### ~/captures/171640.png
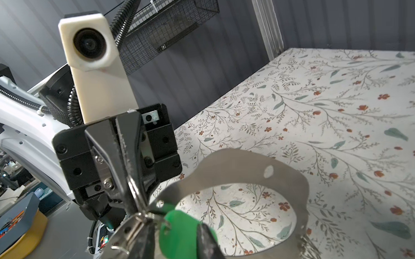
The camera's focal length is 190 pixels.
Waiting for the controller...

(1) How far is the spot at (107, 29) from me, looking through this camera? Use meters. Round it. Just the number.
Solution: 0.12
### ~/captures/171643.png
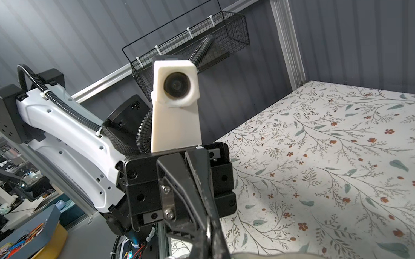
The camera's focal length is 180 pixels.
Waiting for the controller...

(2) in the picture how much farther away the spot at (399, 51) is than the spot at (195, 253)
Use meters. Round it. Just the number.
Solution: 0.39
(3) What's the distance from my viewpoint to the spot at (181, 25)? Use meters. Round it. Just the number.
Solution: 0.66
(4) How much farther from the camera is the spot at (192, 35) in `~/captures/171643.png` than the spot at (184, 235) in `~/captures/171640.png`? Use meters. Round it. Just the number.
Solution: 0.56
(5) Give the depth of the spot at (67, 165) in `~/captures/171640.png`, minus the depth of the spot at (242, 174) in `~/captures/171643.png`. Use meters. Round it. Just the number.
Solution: -0.38
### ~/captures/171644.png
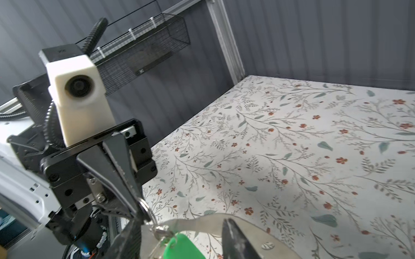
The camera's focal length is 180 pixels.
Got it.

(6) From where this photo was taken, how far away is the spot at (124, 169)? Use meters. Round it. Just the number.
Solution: 0.15
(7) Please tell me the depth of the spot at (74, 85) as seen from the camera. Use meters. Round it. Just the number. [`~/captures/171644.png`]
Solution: 0.13
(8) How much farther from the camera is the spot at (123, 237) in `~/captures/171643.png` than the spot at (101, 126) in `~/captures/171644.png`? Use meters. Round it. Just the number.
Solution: 0.36
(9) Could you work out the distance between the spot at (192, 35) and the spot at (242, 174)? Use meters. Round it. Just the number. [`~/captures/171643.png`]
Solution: 0.48
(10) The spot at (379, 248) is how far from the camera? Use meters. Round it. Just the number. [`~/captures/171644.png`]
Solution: 0.29
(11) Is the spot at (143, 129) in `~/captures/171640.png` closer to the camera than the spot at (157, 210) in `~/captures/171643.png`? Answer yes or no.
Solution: yes
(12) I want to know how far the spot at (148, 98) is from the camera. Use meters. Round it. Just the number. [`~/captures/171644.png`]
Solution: 0.74
